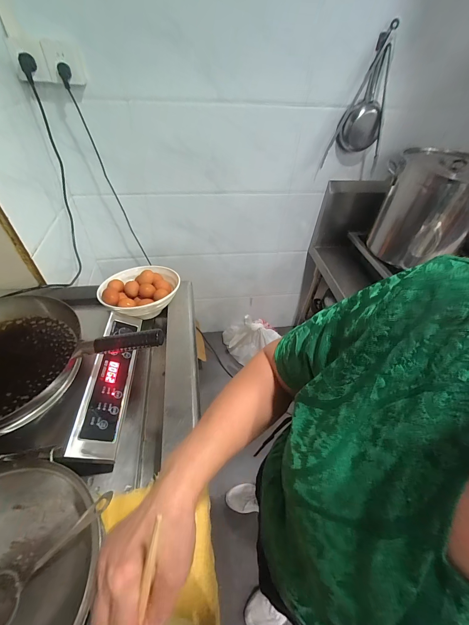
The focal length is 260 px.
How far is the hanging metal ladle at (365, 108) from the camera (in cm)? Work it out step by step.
Edges: (391, 43), (339, 149)
Physical span ≈ 40.4 cm
Apparent span = sqrt((391 - 339)^2 + (149 - 43)^2) = 118 px
Distance = focal length * physical span / apparent span = 260 * 40.4 / 118 = 89.0 cm
